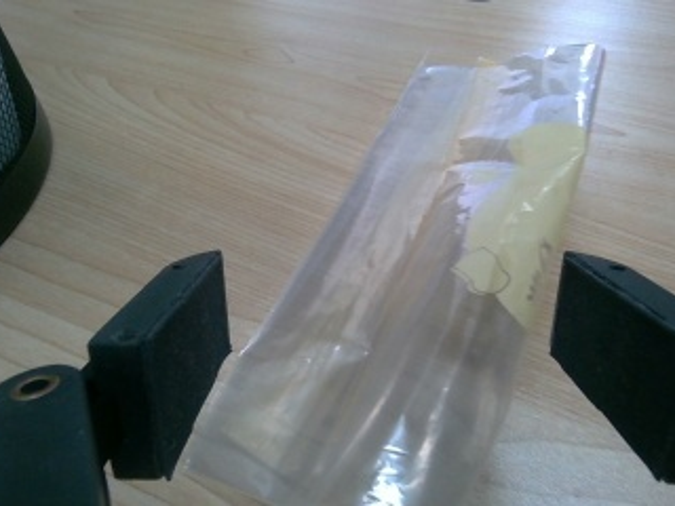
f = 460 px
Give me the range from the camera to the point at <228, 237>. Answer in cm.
17.9 centimeters
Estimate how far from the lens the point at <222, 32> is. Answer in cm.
27.5 centimeters
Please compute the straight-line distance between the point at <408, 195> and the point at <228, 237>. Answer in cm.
7.4 centimeters
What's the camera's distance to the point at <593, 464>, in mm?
126 millimeters
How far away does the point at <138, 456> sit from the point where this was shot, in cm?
6.9 centimeters
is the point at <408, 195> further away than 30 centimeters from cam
No
